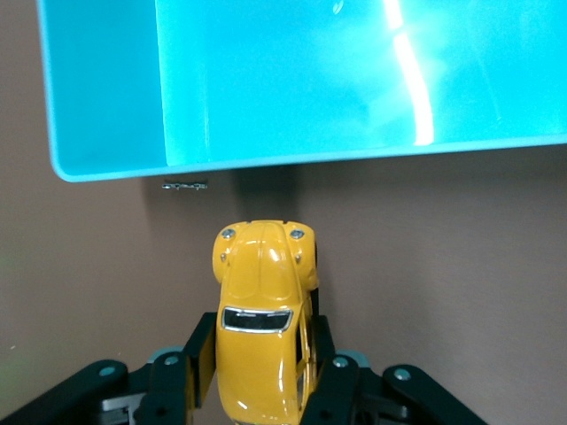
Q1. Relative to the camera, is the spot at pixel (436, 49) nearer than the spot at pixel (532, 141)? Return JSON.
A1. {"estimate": false}

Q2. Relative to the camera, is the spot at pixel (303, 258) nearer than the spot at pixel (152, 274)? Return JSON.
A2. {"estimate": true}

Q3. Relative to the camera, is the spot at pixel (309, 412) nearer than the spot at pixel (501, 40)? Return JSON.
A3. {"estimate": true}

